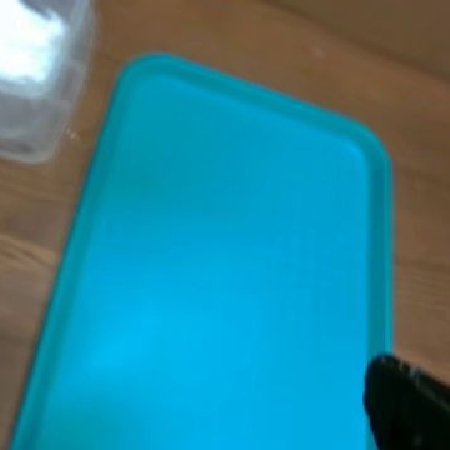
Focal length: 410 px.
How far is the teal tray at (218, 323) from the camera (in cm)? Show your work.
True size ≈ 30.2 cm
Opposite edges: (67, 246), (390, 331)
Size in pixels = √((390 - 67)² + (331 - 246)²) = 334 px
Distance = focal length × true size / size in pixels = 410 × 30.2 / 334 = 37.1 cm
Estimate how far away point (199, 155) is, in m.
0.396
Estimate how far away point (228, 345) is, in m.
0.344
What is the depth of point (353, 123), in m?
0.447
